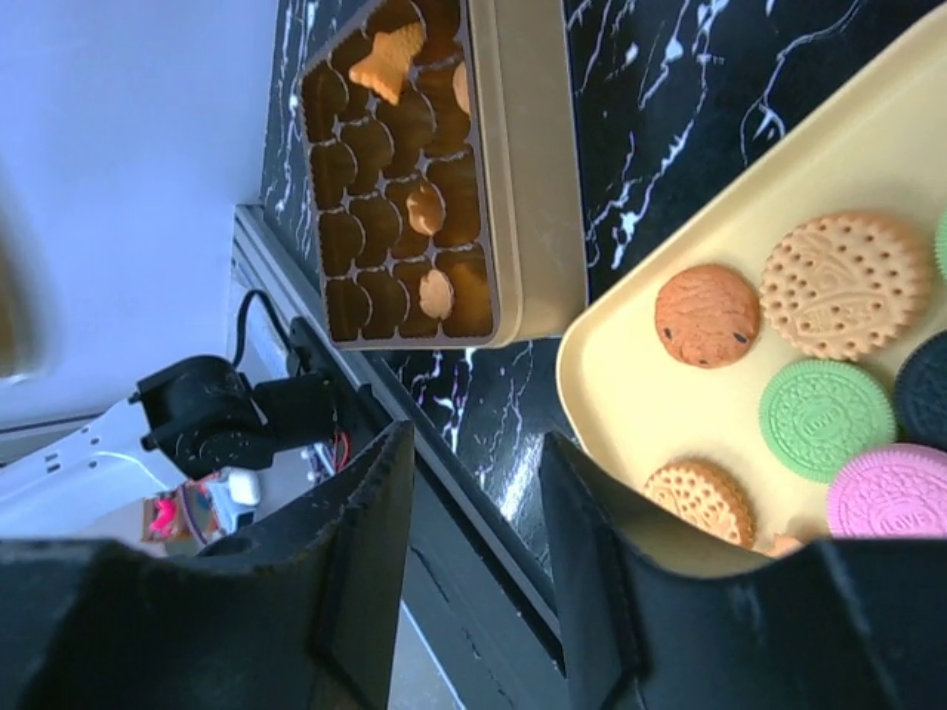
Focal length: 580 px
Q1. Is the pointing axis of your fingers within 5 centimetres of the orange cookie at x=705, y=309?
Options: Yes | No
A1. No

Q2. Checking alignment with the yellow tray at x=642, y=410: does the arm go left or right?
Options: left | right
A2. right

Q3. how far ahead of the gripper tips is the orange cookie at x=705, y=309 along its axis
Options: 8 centimetres | 12 centimetres
A3. 8 centimetres

Q4. Along the approach axis only, how far from the fingertips to the yellow tray at x=642, y=410?
Options: 7 centimetres | 12 centimetres
A4. 7 centimetres

